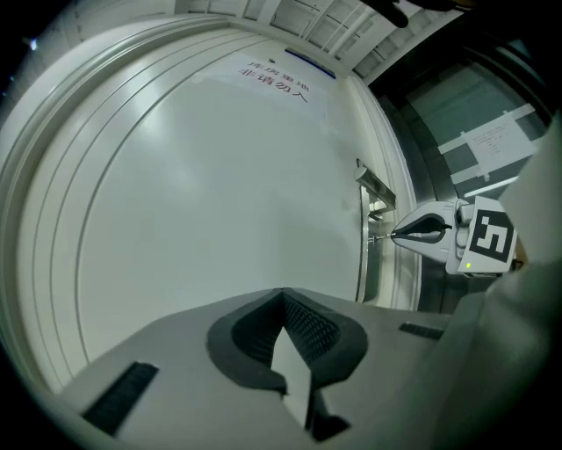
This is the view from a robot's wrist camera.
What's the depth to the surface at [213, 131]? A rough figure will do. From the lens, the surface at [213, 131] is about 16 cm away.
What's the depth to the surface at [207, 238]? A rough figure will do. From the lens, the surface at [207, 238] is about 13 cm away.
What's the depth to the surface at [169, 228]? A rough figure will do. From the lens, the surface at [169, 228] is about 12 cm away.
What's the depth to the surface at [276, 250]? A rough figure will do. From the lens, the surface at [276, 250] is about 16 cm away.
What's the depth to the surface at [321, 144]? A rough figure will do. From the lens, the surface at [321, 144] is about 24 cm away.
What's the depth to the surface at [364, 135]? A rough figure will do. From the lens, the surface at [364, 135] is about 35 cm away.
